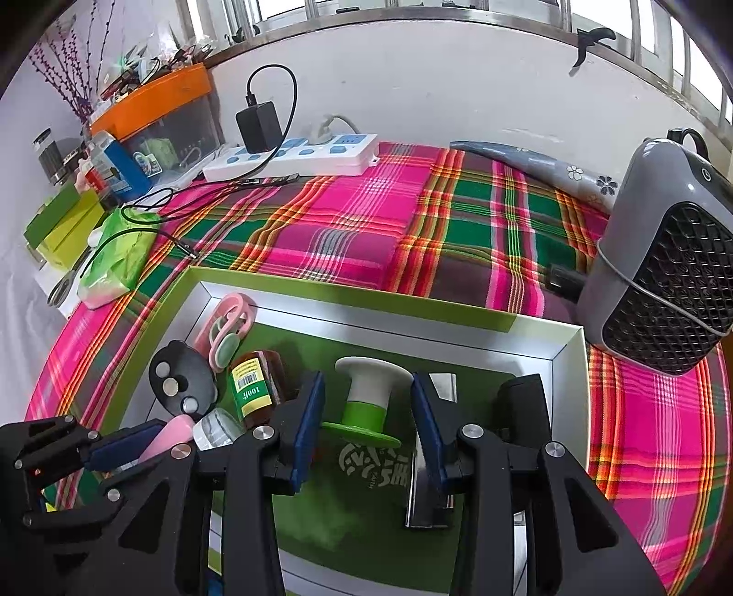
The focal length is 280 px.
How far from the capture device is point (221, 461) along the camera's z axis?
0.066 meters

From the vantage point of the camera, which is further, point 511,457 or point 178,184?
point 178,184

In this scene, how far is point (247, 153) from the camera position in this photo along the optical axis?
0.332m

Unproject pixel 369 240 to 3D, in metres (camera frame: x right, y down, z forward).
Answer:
(0.003, -0.048, 0.202)

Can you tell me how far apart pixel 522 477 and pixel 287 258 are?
20.1 centimetres

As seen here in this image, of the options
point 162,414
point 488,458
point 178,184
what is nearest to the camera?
point 488,458

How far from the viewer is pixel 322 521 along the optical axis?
10.1 centimetres

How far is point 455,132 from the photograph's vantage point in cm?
39.2

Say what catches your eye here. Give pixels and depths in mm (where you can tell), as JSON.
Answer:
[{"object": "small white jar", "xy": [215, 429], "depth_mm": 107}, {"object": "pink-and-green clip", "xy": [226, 329], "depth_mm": 151}, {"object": "brown bottle", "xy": [252, 389], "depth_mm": 113}, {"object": "grey heater", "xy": [663, 274]}, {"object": "white-and-green spool", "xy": [367, 394], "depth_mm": 106}, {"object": "green tissue pack", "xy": [120, 256]}]

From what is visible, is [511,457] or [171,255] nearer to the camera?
[511,457]

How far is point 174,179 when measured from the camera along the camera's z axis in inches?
16.37

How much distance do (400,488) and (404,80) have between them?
0.508 m

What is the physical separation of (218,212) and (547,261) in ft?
1.092

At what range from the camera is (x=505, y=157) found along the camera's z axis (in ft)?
0.881

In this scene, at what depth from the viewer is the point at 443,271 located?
0.176m

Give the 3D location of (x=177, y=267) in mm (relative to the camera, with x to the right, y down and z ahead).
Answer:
(-183, -39, 230)

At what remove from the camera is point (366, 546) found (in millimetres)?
92

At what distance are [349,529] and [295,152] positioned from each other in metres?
0.358
